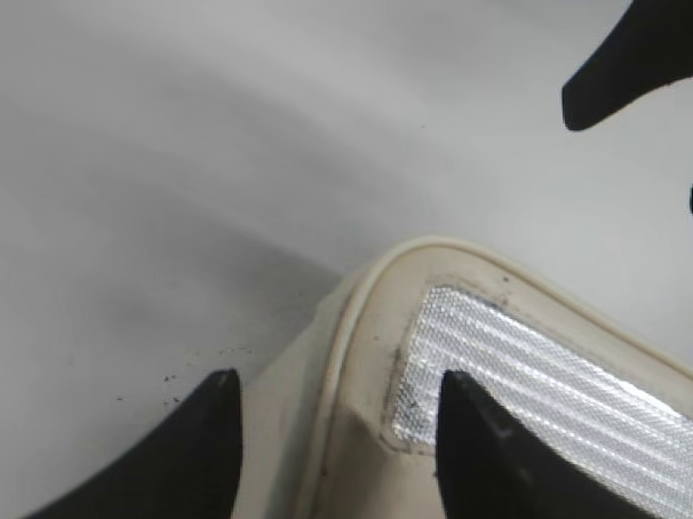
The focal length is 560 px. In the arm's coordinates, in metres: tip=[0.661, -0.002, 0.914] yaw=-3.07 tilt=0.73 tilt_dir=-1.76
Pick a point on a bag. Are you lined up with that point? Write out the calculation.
Bag: at (361, 332)
Spot straight below the gripper: (324, 424)
Gap right in the image ≈ 0.011 m
Gap up in the image ≈ 0.023 m
Image right, in the arm's axes = (cos(yaw), sin(yaw)) = (cos(-3.07), sin(-3.07)) = (-0.997, -0.072)
Image up, in the arm's axes = (-sin(yaw), cos(yaw)) = (0.072, -0.997)
Move = gap right · image right + gap up · image up = 0.011 · (-0.997, -0.072) + 0.023 · (0.072, -0.997) = (-0.009, -0.024) m
Goal = tip + move = (0.661, -0.002) + (-0.009, -0.024) = (0.652, -0.026) m
Distance to move = √((-0.009)² + (-0.024)²) = 0.026 m
Lined up (within 0.02 m)? 0.026 ≥ 0.02, so no
